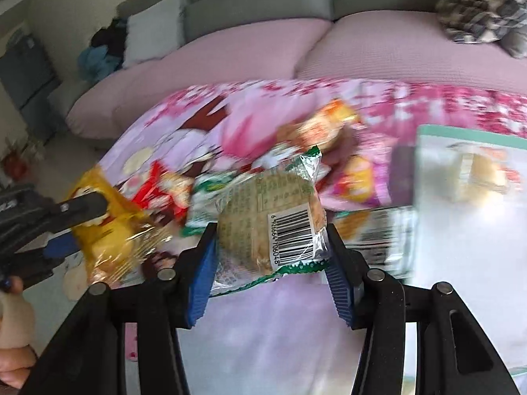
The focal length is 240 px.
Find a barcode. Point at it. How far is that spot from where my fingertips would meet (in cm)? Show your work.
Where the fingertips would meet: pixel (270, 231), depth: about 12.9 cm
Barcode: pixel (291, 227), depth: about 10.0 cm
Forward = object depth - fingertip depth = 10.0 - 12.9 = -2.9 cm
Right of the fingertips: about 0.9 cm
Down from the fingertips: about -1.0 cm
Total distance = sqrt(forward^2 + right^2 + down^2) = sqrt((-2.9)^2 + 0.9^2 + (-1.0)^2) = 3.2 cm
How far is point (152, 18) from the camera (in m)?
1.05
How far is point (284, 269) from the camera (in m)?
0.09
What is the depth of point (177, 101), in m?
0.48
